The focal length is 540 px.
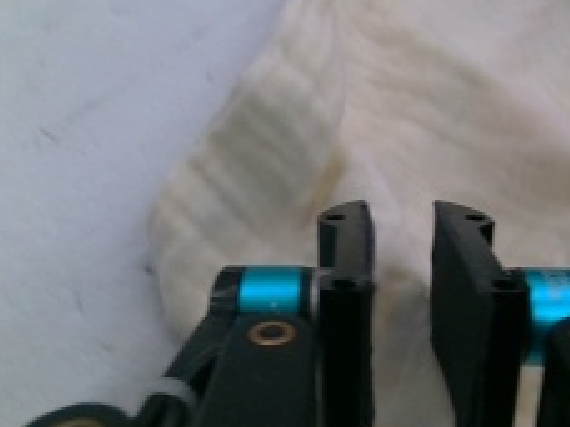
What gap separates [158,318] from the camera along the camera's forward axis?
12.5cm

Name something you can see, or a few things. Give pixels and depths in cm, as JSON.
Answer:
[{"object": "cloth", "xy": [516, 83], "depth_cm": 17.3}]

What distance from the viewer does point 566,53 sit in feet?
0.61

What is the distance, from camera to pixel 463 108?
166 millimetres

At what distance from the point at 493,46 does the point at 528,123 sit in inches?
1.39

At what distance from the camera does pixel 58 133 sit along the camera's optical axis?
0.498 feet

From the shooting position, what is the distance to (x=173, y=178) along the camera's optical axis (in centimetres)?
12.8

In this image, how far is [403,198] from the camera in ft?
0.47

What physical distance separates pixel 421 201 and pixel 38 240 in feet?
0.32

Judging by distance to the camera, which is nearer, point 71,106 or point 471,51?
point 71,106

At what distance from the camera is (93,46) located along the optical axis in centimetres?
16.8

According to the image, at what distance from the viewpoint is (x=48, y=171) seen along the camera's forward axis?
0.15 meters

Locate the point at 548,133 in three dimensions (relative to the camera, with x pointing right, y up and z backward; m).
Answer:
(0.082, 0.025, -0.161)

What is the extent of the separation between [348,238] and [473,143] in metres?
0.09

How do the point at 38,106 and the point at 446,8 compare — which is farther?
the point at 446,8

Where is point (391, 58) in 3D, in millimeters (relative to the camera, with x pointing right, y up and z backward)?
(35, 51, -175)

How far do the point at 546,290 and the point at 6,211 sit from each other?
12.4 cm

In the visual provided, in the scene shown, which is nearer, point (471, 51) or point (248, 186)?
point (248, 186)
